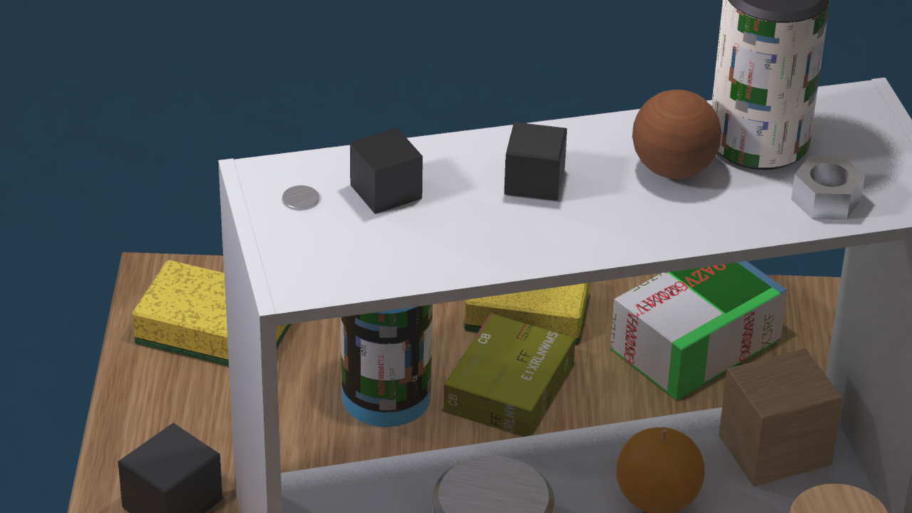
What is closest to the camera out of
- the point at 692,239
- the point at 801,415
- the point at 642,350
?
the point at 692,239

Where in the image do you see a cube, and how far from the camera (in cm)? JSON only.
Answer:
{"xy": [535, 161], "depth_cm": 155.5}

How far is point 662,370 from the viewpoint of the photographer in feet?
6.13

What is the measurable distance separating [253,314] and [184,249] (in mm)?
1498

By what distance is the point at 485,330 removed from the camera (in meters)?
1.89

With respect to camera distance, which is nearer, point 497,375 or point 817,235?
point 817,235

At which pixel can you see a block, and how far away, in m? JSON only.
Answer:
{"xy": [171, 474], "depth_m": 1.731}

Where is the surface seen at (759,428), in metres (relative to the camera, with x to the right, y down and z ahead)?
(0.214, 0.121, 1.753)

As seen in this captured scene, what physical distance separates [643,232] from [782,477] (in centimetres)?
32.0

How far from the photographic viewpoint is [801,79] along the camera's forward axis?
61.38 inches

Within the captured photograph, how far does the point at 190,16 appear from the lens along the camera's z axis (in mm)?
3383

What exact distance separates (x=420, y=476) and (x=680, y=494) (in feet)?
0.63

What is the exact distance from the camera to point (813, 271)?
2993 mm

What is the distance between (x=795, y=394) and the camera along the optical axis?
1.76 metres

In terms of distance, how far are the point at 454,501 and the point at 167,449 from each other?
20.7cm

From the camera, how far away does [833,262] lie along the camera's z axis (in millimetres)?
3006

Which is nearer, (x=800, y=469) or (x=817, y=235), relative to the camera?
(x=817, y=235)

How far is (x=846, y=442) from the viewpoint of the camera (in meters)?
1.82

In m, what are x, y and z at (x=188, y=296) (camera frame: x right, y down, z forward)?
(-0.205, 0.030, 1.902)
